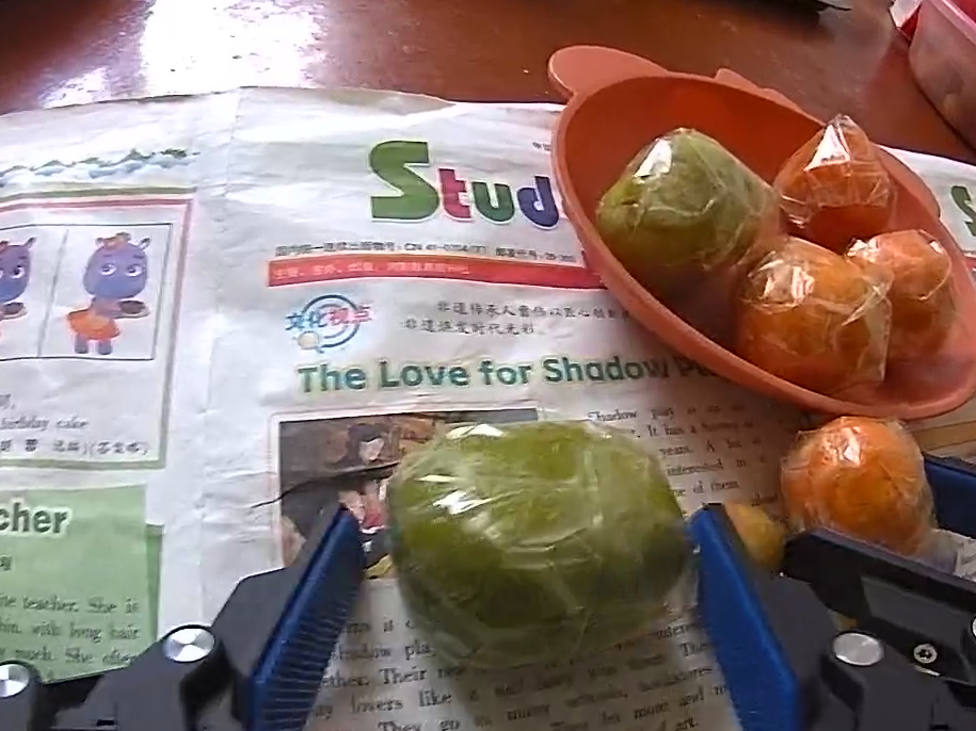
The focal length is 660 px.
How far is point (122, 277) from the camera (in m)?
0.143
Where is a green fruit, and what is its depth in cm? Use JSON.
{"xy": [534, 538], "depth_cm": 9.5}
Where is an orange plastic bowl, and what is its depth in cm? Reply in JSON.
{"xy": [629, 100], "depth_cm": 19.9}
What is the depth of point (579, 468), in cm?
10.7
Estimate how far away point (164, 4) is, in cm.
21.9
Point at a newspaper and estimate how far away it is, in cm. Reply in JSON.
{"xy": [19, 385], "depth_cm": 12.1}
